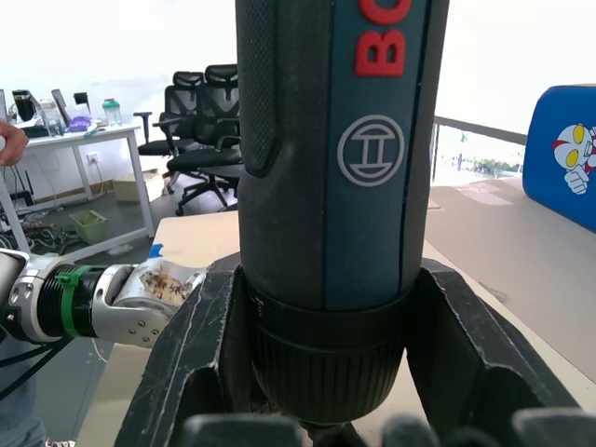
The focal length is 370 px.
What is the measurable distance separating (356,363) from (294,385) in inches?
0.57

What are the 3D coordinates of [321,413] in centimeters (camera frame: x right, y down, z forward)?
(0.5, 4.2, 8.0)

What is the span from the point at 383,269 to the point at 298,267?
0.050 feet

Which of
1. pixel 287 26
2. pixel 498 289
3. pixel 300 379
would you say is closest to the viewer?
pixel 287 26

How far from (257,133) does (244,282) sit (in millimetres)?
33

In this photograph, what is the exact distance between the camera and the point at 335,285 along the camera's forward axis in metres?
0.065

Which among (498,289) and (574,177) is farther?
(574,177)

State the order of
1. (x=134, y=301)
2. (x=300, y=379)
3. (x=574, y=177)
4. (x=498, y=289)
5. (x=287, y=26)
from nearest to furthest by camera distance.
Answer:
(x=287, y=26) → (x=300, y=379) → (x=134, y=301) → (x=498, y=289) → (x=574, y=177)

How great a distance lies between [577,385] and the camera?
0.278m

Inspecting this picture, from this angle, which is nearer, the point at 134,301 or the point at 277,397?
the point at 277,397

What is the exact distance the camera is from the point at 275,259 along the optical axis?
6.7cm

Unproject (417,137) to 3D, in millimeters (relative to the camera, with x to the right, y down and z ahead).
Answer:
(20, -14, 62)

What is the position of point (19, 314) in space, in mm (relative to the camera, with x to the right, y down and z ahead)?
(-225, 74, 291)

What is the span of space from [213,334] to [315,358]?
0.023 meters

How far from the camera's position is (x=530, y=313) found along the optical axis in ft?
1.174

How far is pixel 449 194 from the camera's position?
2.200 ft

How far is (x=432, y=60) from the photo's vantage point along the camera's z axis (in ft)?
0.198

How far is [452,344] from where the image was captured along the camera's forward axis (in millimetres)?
64

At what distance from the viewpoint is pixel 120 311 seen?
267 mm

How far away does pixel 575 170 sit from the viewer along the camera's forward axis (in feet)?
1.744

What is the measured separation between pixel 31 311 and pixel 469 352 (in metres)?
0.334

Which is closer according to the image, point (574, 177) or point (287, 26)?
point (287, 26)

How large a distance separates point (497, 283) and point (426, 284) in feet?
1.269
